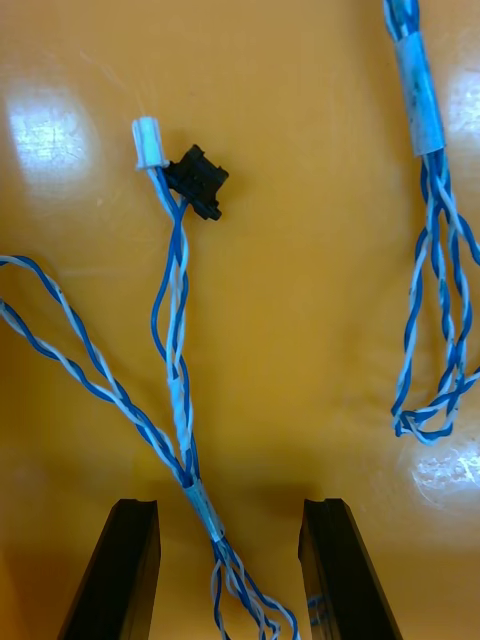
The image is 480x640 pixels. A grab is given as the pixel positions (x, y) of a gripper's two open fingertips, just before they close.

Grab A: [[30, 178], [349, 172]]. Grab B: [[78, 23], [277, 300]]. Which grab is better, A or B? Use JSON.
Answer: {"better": "A", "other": "slips"}

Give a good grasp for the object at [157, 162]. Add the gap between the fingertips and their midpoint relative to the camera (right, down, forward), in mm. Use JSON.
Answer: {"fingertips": [[96, 140], [265, 199]], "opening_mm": 35, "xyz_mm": [-10, -30, 78]}

